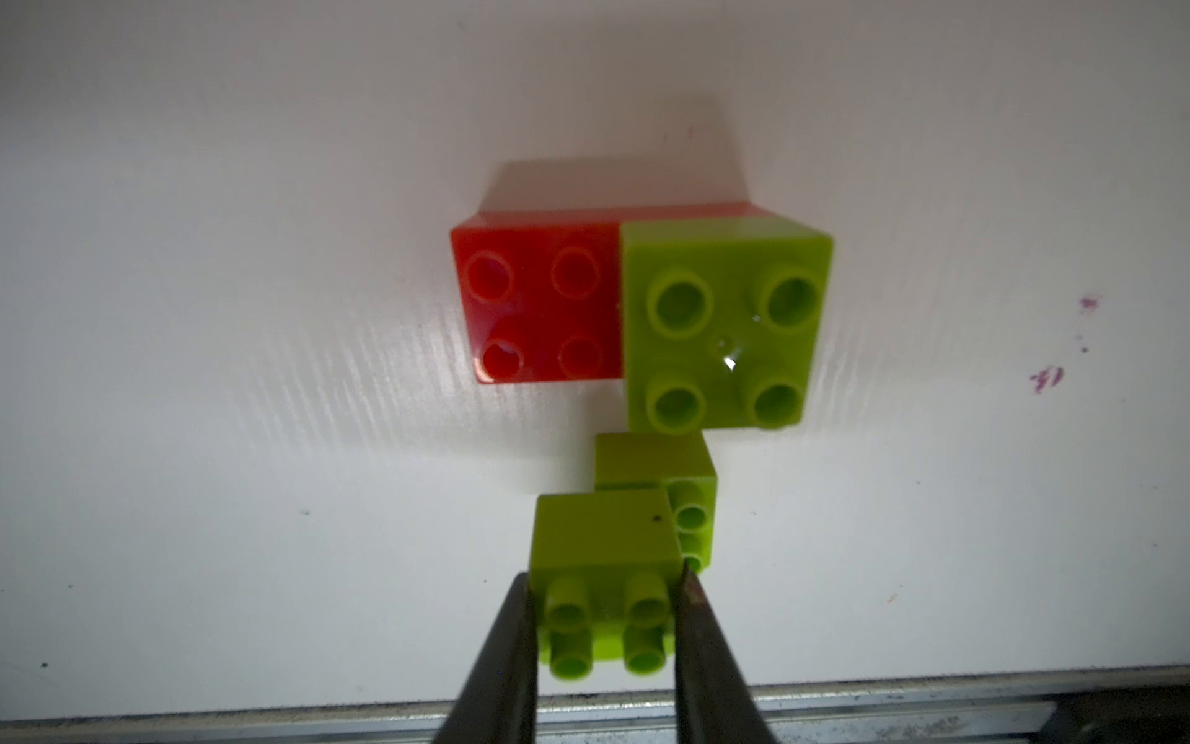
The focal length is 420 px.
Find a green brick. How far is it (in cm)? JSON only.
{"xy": [602, 534], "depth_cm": 8.9}
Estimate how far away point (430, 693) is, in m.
0.165
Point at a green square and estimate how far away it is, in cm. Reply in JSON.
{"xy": [723, 323], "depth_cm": 6.6}
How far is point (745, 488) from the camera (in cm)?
13.2
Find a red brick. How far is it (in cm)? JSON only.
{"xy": [540, 308], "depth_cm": 8.1}
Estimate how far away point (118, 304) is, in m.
0.101
